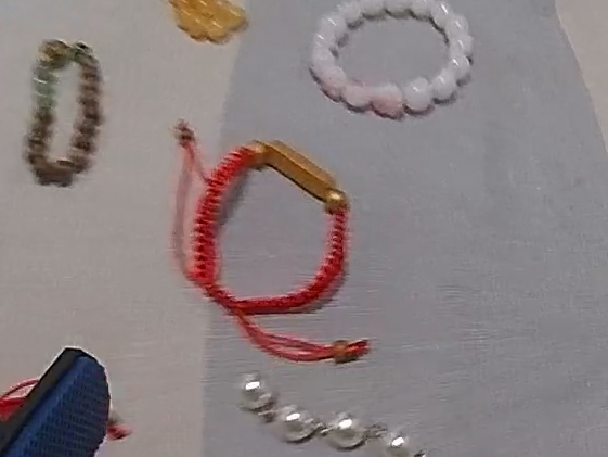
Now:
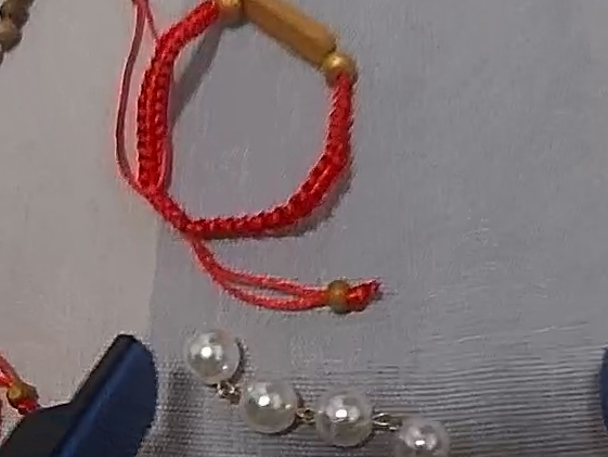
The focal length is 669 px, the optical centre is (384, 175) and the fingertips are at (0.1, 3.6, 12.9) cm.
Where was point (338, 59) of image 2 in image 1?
[336, 194]
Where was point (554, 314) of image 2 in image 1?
[490, 365]
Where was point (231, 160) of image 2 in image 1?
[261, 261]
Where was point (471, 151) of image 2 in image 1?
[428, 258]
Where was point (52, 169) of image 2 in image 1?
[125, 263]
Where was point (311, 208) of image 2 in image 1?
[319, 294]
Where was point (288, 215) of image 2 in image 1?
[305, 297]
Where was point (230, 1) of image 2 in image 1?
[257, 150]
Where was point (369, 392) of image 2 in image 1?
[363, 413]
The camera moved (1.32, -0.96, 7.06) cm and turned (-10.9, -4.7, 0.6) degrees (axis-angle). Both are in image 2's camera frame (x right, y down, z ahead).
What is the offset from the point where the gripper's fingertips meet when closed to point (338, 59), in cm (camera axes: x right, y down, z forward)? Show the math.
Match in image 1: (336, 194)
Lens distortion: small
Without the rotation = (336, 194) rotated by (10.9, 4.7, -0.6) degrees = (390, 66)
Shift in x = 390 - 338 = 52 px
Pixels from centre = 390 - 384 = 6 px
Depth = (focal length · move right - pixels from centre · move ahead) / shift = (669 · 1.32 - 6 · 7.06) / 52 = (883.08 - 42.36) / 52 = 840.72 / 52 = 16.2 cm
Right of the camera = (x - centre x) · depth / focal length = (338 - 384) · 16.2 / 669 = -1.1 cm
Down from the camera = (y - centre y) · depth / focal length = (59 - 175) · 16.2 / 669 = -2.8 cm
From the fingertips = (right, down, depth) - fingertips = (-1.1, -2.8, 16.2) - (0.1, 3.6, 12.9) = (-1.2, -6.4, 3.3) cm
Between the fingers? no
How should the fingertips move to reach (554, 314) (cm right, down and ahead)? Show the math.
Match in image 1: (490, 365)
Lens distortion: small
Without the rotation = (490, 365) rotated by (10.9, 4.7, -0.6) degrees = (544, 234)
Shift in y = 234 - 314 = -80 px
Pixels from centre = 234 - 175 = 59 px
Depth = (focal length · move down - pixels from centre · move ahead) / shift = (669 · (-0.96) - 59 · 7.06) / (-80) = (-642.24 - 416.54) / (-80) = -1058.78 / (-80) = 13.2 cm
Right of the camera ≈ 3.5 cm
Down from the camera ≈ 2.8 cm
From the fingertips = (right, down, depth) - fingertips = (3.5, 2.8, 13.2) - (0.1, 3.6, 12.9) = (3.4, -0.8, 0.3) cm
Between the fingers? maybe
